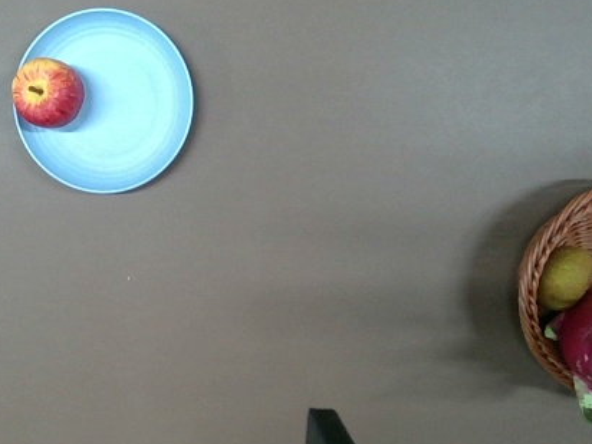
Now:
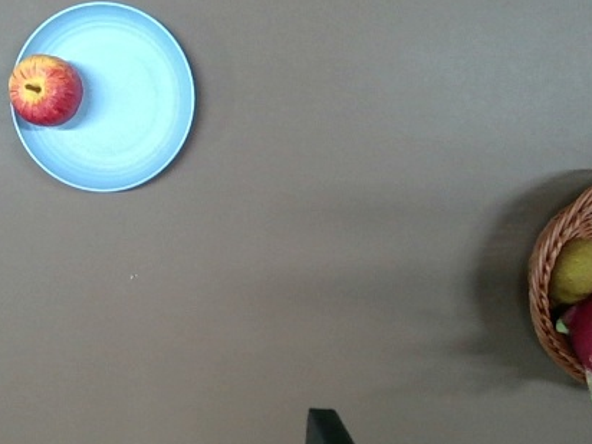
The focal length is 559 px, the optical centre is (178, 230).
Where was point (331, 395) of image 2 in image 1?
[326, 400]
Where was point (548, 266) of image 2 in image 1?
[536, 273]
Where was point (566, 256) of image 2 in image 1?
[554, 263]
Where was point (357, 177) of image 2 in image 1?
[351, 183]
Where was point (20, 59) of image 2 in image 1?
[24, 62]
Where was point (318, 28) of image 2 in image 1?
[314, 37]
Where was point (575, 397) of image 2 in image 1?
[563, 403]
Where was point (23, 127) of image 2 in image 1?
[25, 128]
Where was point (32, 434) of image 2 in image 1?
[26, 433]
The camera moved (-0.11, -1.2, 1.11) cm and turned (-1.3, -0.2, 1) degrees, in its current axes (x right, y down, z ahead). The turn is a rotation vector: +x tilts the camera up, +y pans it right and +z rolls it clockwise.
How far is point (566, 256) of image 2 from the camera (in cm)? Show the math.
In image 1: (554, 263)
Lens distortion: small
With the camera's turn undone = (554, 263) rotated by (1.3, 0.2, -1) degrees = (557, 244)
Parallax in y = 244 − 256 = -12 px
Pixels from centre = 244 − 230 = 14 px
Depth = (focal length × move down − pixels from centre × move ahead) ÷ parallax = (559 × (-1.2) − 14 × 1.11) ÷ (-12) = (-670.8 − 15.54) ÷ (-12) = -686.34 ÷ (-12) = 57.2 cm
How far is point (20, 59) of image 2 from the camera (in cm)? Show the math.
In image 1: (24, 62)
Lens distortion: small
With the camera's turn undone = (24, 62) rotated by (1.3, 0.2, -1) degrees = (22, 51)
Parallax in y = 51 − 59 = -8 px, too small to triangulate
Depth ≈ 59.4 cm
